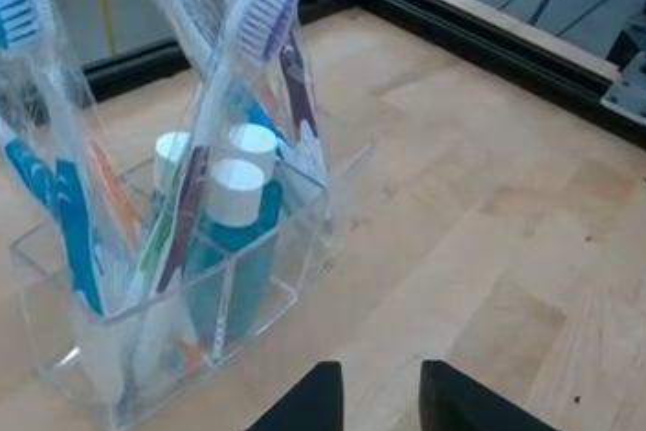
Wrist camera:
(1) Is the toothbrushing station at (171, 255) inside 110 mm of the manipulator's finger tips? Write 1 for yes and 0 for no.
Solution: 0
